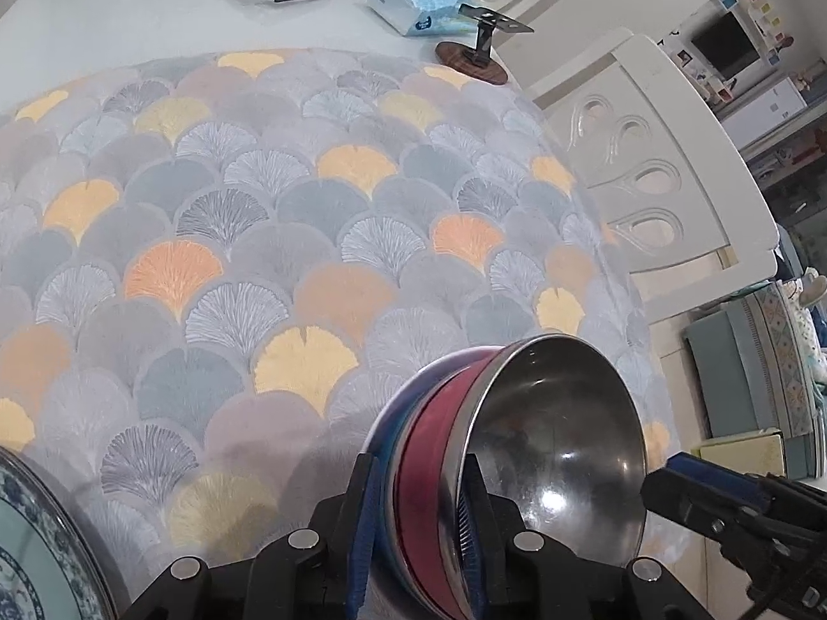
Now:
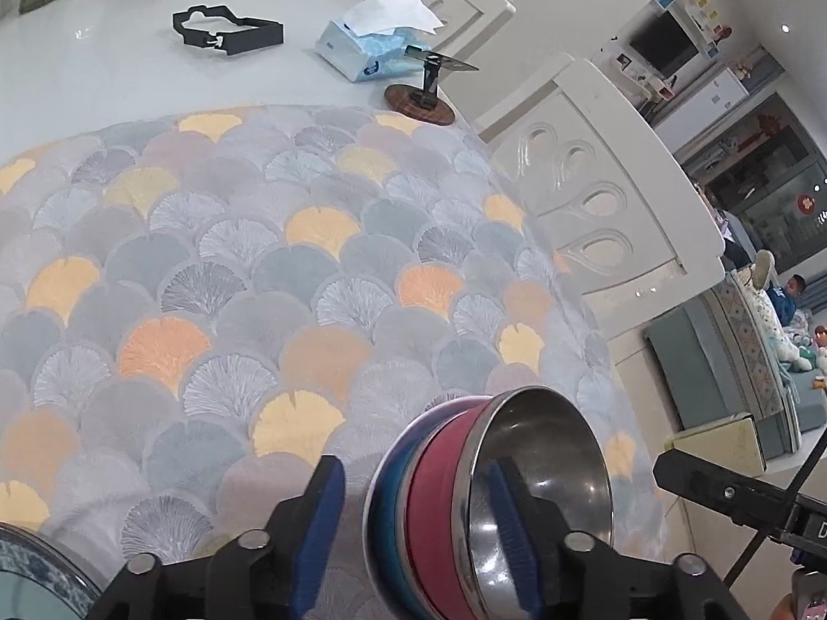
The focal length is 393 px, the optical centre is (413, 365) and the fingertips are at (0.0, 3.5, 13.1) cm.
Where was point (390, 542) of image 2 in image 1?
[381, 502]
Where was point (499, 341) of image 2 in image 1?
[537, 303]
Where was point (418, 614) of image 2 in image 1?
[406, 590]
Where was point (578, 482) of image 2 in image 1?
[610, 457]
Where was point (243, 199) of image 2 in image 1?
[277, 132]
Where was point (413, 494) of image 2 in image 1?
[408, 450]
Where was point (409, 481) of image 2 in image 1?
[407, 435]
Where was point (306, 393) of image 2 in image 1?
[319, 330]
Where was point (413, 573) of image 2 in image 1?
[398, 541]
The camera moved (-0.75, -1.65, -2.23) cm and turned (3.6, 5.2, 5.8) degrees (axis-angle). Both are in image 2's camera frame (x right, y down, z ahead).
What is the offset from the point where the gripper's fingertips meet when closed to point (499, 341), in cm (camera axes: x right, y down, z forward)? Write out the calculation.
Match in image 1: (537, 303)
Lens distortion: too large to triangulate
Depth by eye ≈ 30.9 cm
Right of the camera = (x − centre x) × depth / focal length = (499 − 413) × 30.9 / 393 = 6.8 cm
Down from the camera = (y − centre y) × depth / focal length = (341 − 365) × 30.9 / 393 = -1.9 cm
From the fingertips = (right, down, depth) − fingertips = (6.8, -1.9, 30.9) − (0.0, 3.5, 13.1) = (6.8, -5.4, 17.8) cm
Between the fingers? no
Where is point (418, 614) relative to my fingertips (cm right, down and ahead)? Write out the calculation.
Match in image 1: (406, 590)
Lens distortion: large, but it has little effect on this depth
Without the rotation = (406, 590) rotated by (-3.6, -5.2, -5.8) degrees = (394, 626)
Parallax in x = 394 − 418 = -24 px
Pixels from centre = 394 − 413 = -19 px
Depth = (focal length × move right − pixels from centre × move ahead) / parallax = (393 × (-0.75) − (-19) × (-2.23)) / (-24) = (-294.75 − 42.37) / (-24) = -337.12 / (-24) = 14.0 cm
Right of the camera ≈ 0.2 cm
Down from the camera ≈ 10.4 cm
From the fingertips = (right, down, depth) − fingertips = (0.2, 10.4, 14.0) − (0.0, 3.5, 13.1) = (0.2, 6.9, 0.9) cm
Between the fingers? no
